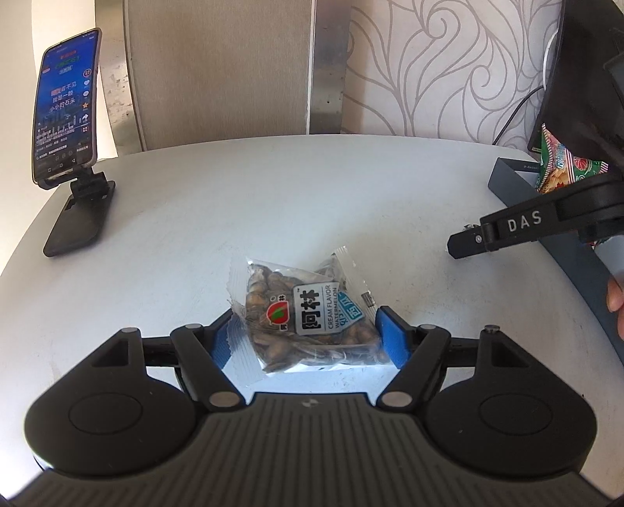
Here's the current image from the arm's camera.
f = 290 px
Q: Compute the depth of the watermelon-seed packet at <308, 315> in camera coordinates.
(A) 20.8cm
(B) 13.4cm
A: (B) 13.4cm
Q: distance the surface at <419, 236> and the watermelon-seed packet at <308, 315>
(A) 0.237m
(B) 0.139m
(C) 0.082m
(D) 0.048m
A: (B) 0.139m
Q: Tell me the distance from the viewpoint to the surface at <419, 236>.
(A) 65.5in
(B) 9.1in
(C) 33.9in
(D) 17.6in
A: (B) 9.1in
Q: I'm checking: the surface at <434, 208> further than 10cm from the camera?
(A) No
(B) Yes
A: (B) Yes
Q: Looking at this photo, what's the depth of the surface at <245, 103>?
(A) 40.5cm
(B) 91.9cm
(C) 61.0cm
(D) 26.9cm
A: (A) 40.5cm
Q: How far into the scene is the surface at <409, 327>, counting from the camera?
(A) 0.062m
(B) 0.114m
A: (B) 0.114m
